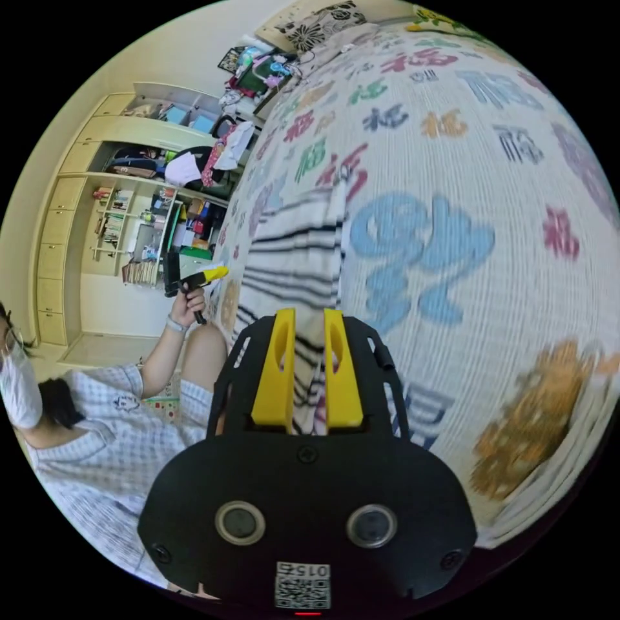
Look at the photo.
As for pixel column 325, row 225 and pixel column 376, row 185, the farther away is pixel column 325, row 225.
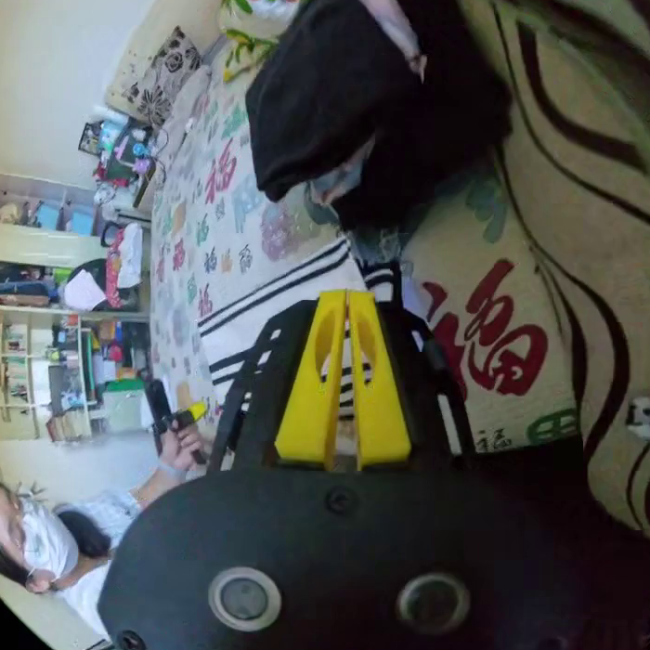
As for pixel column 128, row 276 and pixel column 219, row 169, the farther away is pixel column 128, row 276.
